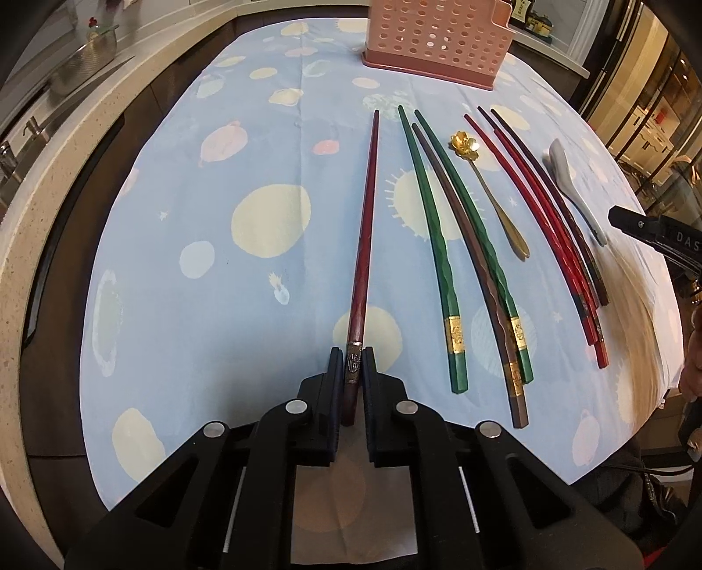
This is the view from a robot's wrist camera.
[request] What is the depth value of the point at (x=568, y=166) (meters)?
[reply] About 0.177 m.
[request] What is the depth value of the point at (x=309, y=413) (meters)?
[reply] The point at (x=309, y=413) sits about 0.073 m away.
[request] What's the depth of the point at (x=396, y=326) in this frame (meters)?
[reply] Roughly 0.134 m.
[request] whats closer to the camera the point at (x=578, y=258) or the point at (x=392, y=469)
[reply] The nearer one is the point at (x=392, y=469).
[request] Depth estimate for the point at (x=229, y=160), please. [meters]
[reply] Maybe 0.174 m.
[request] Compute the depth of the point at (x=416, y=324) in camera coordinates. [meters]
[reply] Roughly 0.135 m.
